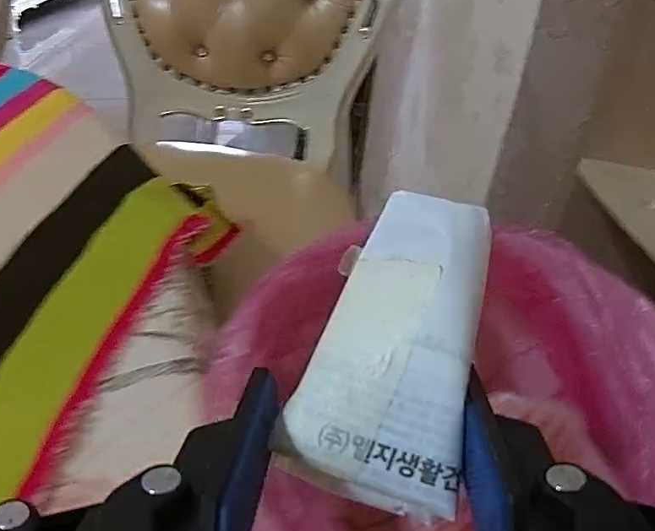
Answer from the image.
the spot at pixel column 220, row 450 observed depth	8.9 cm
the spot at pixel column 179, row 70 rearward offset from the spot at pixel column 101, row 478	68.6 cm
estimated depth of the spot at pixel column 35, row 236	27.2 cm
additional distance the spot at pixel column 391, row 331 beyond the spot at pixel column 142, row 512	4.8 cm
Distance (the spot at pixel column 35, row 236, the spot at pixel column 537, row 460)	28.7 cm
